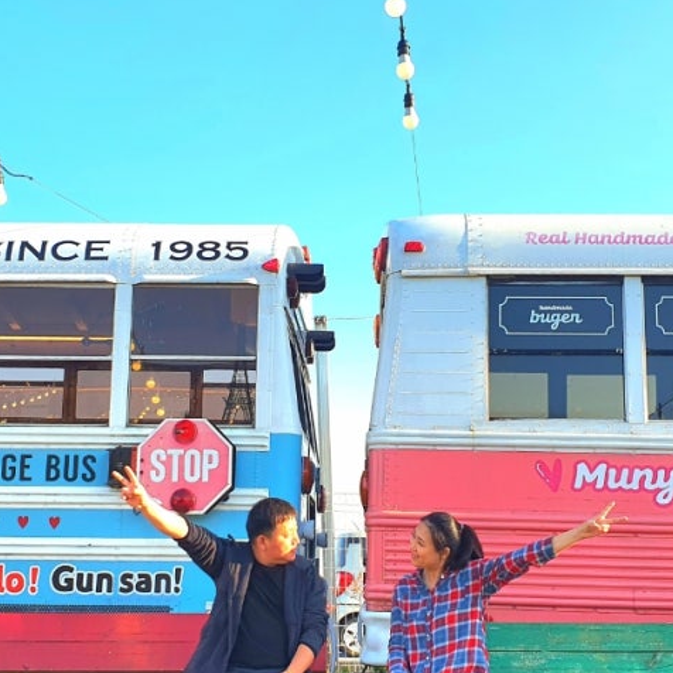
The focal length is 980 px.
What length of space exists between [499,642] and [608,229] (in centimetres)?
229

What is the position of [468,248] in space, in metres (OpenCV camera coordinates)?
(0.72, -0.48, 5.43)

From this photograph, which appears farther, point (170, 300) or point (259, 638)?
point (170, 300)

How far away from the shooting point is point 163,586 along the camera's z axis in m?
5.22

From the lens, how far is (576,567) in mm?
5066

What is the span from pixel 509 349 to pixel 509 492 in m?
0.77

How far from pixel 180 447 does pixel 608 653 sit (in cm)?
244

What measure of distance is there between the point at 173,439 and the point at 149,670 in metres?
1.22

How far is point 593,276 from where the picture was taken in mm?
5326

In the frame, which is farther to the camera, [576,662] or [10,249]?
[10,249]

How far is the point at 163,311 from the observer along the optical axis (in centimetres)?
551

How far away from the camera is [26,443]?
535 centimetres

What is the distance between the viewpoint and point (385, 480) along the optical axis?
5.18 meters

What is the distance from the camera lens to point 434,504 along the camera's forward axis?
5154mm

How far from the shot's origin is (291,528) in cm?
419

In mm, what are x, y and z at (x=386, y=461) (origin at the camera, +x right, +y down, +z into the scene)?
(267, 666, 5199)

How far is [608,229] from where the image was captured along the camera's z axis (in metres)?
5.41

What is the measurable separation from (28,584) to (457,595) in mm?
2448

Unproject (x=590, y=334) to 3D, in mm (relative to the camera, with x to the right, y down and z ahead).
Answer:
(1357, -9, 5268)

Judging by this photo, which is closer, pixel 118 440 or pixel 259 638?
pixel 259 638

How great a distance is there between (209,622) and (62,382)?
1860mm
